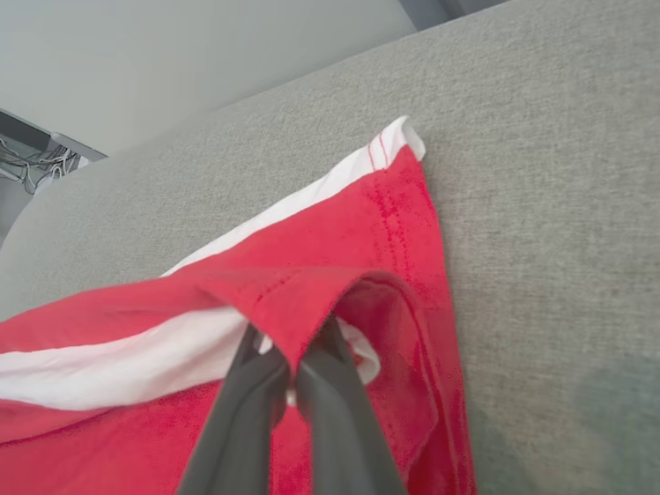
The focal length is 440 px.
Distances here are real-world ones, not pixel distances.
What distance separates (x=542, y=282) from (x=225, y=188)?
6.89 inches

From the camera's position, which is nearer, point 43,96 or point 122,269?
point 122,269

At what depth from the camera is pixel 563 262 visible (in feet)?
0.415

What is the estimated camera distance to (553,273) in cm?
12.7

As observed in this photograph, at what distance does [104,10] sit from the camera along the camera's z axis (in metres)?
0.621

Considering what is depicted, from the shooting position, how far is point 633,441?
4.01 inches

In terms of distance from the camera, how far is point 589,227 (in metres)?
0.126

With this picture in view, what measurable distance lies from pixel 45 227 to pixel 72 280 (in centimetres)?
16.4

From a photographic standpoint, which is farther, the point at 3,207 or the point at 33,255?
the point at 3,207

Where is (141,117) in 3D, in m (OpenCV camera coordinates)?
(-0.420, -0.290, 0.931)

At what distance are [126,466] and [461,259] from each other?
16.5cm

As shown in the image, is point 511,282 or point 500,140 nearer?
point 511,282

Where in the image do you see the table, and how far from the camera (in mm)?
[647,166], 125 mm

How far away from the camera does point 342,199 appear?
0.558 ft

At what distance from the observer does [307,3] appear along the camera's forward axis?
0.552 meters

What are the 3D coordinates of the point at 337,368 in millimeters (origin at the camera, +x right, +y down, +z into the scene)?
(1, 22, 78)

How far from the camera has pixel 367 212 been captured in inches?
6.42

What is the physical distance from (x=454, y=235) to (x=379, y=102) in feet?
0.273
